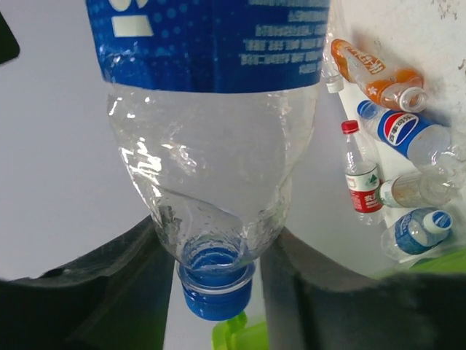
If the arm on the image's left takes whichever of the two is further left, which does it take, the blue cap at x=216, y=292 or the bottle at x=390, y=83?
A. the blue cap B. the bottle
A
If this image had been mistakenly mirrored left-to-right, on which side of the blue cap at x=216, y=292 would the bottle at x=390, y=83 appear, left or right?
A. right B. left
B
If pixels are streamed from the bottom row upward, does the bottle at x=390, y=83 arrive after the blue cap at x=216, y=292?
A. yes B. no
A
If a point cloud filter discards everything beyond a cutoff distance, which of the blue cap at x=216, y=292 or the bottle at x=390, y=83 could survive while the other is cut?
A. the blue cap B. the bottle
A
